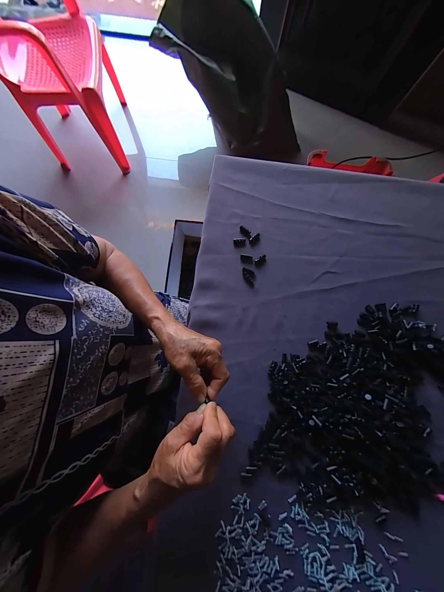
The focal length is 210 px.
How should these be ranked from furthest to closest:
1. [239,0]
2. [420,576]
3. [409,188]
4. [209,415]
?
[239,0]
[409,188]
[420,576]
[209,415]

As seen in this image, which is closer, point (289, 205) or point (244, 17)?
point (289, 205)

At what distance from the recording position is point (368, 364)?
363 mm

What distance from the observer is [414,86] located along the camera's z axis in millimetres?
955

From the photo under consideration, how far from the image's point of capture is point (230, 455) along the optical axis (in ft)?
1.120

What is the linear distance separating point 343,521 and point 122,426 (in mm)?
384

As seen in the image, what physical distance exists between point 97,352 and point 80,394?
0.145ft

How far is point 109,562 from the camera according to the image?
0.413 meters

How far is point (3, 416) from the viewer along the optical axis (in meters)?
0.152

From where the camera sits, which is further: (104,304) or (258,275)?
(258,275)

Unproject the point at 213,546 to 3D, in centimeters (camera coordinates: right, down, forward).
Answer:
(-1.3, 39.4, 32.2)

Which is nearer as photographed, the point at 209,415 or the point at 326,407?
the point at 209,415

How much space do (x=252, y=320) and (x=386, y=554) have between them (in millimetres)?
418

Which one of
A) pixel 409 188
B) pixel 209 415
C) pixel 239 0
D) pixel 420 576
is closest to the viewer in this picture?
pixel 209 415

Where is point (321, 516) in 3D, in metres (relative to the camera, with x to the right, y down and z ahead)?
(0.161, 0.356, 0.331)

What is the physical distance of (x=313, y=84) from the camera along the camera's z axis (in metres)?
1.126

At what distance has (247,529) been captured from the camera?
0.326 meters

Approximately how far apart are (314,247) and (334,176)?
17.6 centimetres

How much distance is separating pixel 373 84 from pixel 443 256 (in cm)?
118.3

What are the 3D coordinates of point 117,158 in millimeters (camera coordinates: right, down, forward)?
(-510, -674, 1003)

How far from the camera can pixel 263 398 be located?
1.185 feet

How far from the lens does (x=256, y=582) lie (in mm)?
313

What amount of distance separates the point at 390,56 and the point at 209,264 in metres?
1.380
